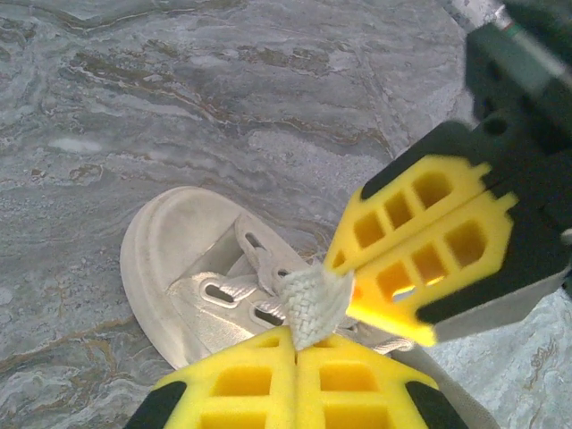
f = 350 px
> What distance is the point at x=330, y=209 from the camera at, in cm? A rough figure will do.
32
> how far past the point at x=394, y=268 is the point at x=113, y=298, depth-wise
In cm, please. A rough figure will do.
11
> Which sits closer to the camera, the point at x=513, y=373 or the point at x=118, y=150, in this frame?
point at x=118, y=150
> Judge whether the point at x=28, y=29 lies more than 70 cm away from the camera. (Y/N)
N
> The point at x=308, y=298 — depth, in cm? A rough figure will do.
9
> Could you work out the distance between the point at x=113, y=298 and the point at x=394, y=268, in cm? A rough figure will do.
19
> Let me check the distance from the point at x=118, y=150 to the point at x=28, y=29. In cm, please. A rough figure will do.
14
